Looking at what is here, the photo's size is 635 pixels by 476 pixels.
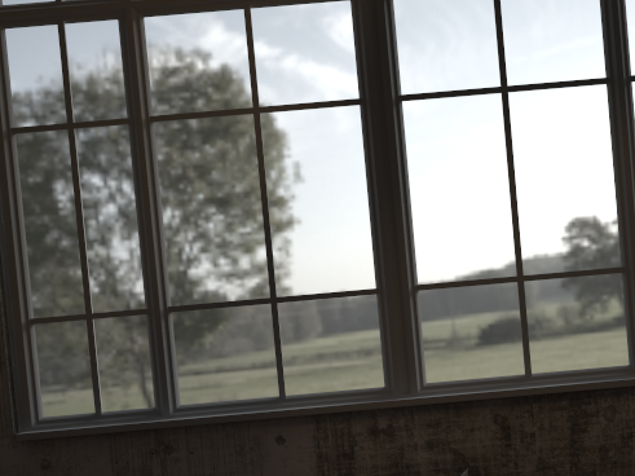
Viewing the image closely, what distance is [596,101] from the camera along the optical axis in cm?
629

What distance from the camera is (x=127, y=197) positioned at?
6.38 meters

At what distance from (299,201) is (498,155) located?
1.12 m

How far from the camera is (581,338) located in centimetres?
621

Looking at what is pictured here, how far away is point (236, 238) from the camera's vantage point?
6.34 m

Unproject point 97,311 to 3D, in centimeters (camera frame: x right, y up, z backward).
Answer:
(-120, -40, -635)

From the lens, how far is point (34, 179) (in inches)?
253

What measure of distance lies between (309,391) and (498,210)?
1435 mm

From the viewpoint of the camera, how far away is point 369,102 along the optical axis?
20.7 feet

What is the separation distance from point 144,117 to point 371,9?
53.7 inches

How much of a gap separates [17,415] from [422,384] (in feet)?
7.28

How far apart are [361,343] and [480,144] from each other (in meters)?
1.27

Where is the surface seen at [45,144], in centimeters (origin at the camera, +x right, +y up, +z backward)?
(-147, 50, -642)

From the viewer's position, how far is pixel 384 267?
625cm

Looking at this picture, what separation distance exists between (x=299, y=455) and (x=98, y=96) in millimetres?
2234

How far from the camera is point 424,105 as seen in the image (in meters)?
6.33

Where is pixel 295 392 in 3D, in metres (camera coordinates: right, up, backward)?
(-0.12, -0.85, -6.27)

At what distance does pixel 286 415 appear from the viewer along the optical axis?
20.0 feet
